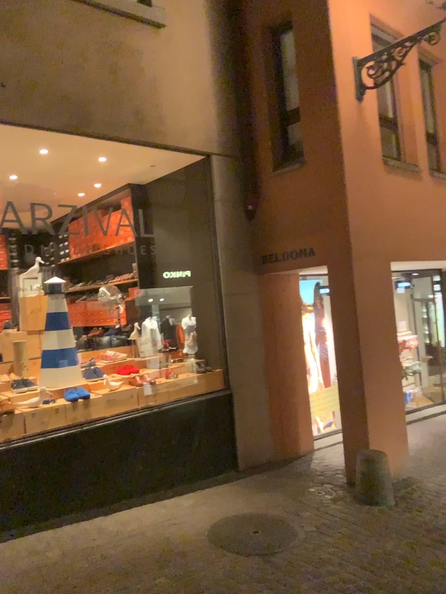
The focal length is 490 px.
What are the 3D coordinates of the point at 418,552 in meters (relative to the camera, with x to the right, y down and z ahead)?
(1.33, 1.77, 3.34)

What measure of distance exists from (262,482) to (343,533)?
1.25 meters

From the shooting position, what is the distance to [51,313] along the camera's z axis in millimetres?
4582

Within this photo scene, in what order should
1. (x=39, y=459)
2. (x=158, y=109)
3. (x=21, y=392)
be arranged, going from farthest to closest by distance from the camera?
(x=158, y=109) > (x=21, y=392) > (x=39, y=459)

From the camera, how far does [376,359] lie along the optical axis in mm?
4723

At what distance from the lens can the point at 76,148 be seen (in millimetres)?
4531

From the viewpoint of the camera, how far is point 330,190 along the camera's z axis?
189 inches

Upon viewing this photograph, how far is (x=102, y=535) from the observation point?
11.9ft

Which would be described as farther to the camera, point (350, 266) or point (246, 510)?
point (350, 266)

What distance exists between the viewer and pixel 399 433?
4.97m

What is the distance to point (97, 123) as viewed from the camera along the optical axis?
14.4ft

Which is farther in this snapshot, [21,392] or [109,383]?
[109,383]

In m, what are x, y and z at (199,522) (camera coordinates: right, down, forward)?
(-0.17, 1.81, 3.85)

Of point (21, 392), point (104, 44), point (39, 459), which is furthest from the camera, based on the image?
point (104, 44)

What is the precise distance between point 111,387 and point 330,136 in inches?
126

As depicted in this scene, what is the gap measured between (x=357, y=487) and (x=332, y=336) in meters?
1.39

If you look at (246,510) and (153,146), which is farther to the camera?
(153,146)

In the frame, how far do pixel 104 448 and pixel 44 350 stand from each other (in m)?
1.05

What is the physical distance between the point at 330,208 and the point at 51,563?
373 centimetres

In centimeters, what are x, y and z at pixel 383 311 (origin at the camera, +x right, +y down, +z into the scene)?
(156, 20, 478)

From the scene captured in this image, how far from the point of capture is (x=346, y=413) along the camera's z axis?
479 centimetres

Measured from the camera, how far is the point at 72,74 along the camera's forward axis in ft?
14.0

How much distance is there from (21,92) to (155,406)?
9.68 ft
